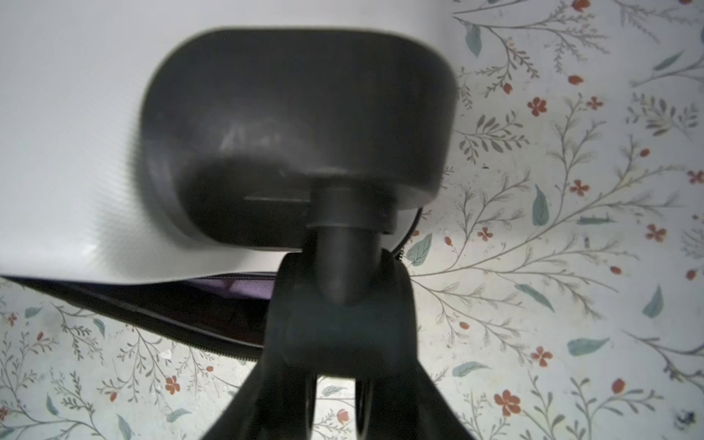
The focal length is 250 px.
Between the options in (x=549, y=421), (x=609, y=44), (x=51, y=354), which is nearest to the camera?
(x=549, y=421)

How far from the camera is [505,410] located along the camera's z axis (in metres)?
0.21

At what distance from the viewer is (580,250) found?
21.2cm

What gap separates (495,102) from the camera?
0.792 feet

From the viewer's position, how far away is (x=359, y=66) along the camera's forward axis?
0.05 m

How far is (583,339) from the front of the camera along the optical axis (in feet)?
0.67

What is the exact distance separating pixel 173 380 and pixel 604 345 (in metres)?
0.41

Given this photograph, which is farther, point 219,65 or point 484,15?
point 484,15

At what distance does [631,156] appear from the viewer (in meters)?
0.21

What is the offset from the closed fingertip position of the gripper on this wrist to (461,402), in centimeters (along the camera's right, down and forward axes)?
(10.8, 10.3, 11.9)

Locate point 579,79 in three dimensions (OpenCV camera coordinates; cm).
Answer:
(22.5, -11.8, 23.0)

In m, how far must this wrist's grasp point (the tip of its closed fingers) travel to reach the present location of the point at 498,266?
0.19

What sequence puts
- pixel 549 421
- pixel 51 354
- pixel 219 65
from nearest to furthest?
pixel 219 65 < pixel 549 421 < pixel 51 354

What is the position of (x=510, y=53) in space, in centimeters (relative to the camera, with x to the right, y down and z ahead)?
(17.1, -14.9, 24.5)

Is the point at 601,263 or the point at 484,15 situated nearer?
the point at 601,263

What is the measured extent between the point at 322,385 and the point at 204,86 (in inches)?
10.19

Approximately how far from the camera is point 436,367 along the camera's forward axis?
22.1 centimetres

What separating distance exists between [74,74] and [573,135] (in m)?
0.33

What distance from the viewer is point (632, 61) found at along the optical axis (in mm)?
223

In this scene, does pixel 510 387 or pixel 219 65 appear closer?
pixel 219 65

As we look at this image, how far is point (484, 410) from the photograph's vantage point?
0.21 metres

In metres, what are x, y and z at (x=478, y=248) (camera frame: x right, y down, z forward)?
(0.129, 0.030, 0.227)

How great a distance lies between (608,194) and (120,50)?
0.33 meters

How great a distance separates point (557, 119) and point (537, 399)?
23.1 cm

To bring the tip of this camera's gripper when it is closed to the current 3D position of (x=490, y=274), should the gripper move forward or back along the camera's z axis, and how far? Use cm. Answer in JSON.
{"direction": "forward", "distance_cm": 12.8}

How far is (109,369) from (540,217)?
0.48 metres

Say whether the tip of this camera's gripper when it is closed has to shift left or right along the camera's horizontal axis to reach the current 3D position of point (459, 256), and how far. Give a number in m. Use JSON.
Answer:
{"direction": "right", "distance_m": 0.114}
